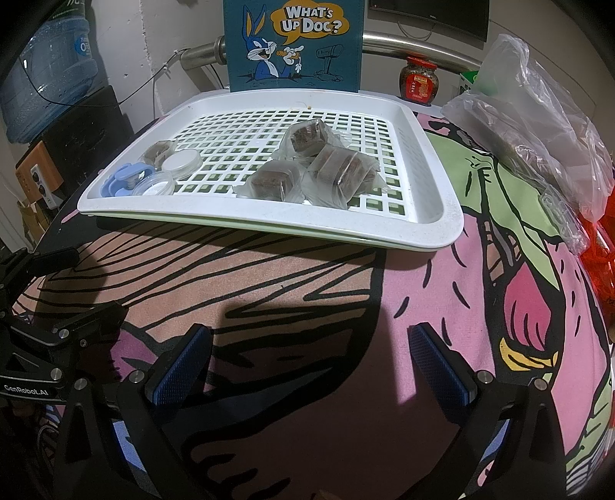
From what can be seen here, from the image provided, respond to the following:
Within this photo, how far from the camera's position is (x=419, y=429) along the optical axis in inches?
3.16

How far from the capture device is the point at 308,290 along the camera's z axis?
0.128 metres

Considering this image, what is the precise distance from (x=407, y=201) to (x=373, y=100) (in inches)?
7.40

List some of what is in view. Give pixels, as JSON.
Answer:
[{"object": "water bottle", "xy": [50, 69]}]

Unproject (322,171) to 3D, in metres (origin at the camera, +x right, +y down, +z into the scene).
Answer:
(0.007, -0.049, 0.128)

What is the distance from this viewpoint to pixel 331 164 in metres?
0.126

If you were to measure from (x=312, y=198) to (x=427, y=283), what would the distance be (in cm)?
8.8

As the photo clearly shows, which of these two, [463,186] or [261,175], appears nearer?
[261,175]

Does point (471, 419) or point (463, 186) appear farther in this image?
point (463, 186)

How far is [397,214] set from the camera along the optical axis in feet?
0.487

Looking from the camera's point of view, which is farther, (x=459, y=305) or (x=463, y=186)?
(x=463, y=186)

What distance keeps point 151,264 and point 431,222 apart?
18.6cm

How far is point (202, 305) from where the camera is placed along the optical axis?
122mm

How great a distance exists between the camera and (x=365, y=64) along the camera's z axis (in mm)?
380

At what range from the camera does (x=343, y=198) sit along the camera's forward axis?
131 mm

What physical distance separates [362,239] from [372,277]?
3.5cm

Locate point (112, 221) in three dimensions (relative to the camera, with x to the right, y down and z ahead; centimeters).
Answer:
(-19.2, -3.6, 16.9)

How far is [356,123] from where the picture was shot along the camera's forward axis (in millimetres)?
240
